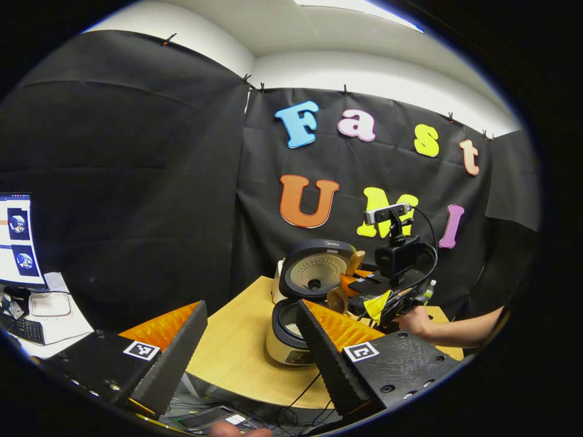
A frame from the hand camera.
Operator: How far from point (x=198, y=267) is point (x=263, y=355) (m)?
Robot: Roughly 0.625 metres in a straight line.
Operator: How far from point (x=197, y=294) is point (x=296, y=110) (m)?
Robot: Roughly 1.309 metres in a straight line.
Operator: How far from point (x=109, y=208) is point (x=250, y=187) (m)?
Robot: Roughly 0.727 metres in a straight line.
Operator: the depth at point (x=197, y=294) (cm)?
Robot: The depth is 87.0 centimetres.
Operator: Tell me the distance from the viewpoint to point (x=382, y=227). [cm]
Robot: 96.4 centimetres, roughly.
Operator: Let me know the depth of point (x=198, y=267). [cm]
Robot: Point (x=198, y=267) sits about 86.2 centimetres away.
